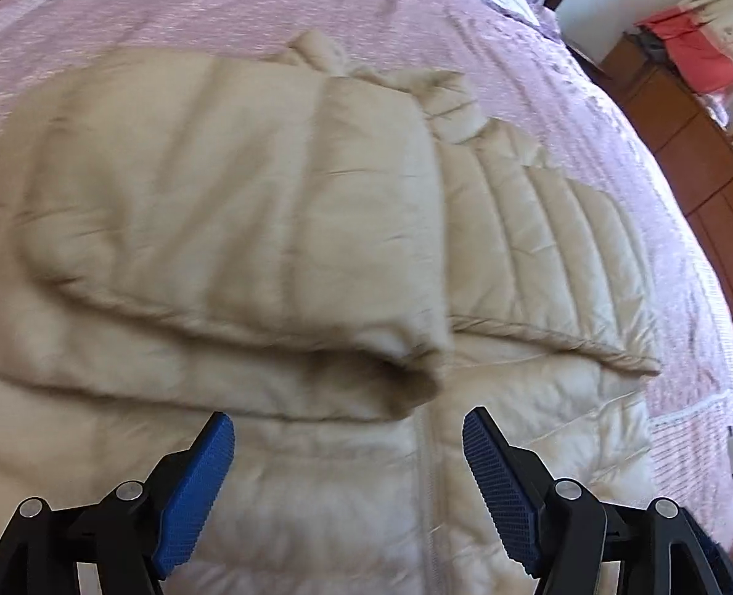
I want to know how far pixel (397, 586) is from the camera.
11.0 centimeters
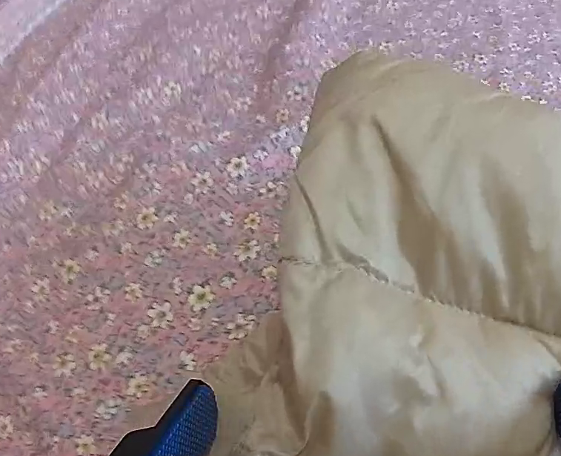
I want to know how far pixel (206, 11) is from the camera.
35.1 centimeters
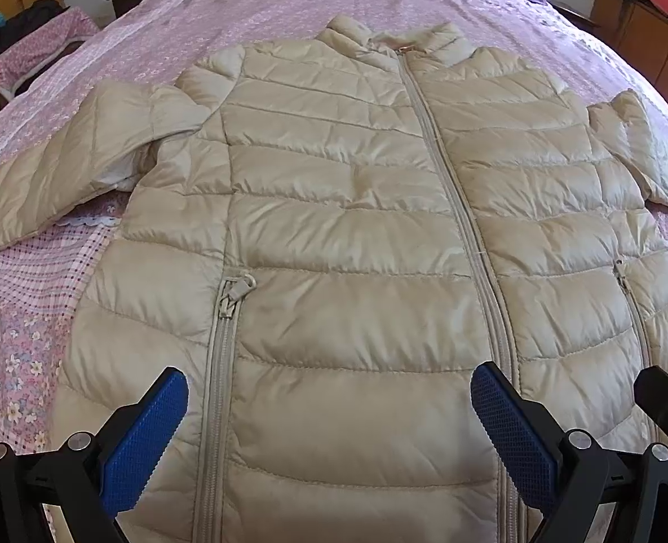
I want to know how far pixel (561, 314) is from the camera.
16.4 centimeters
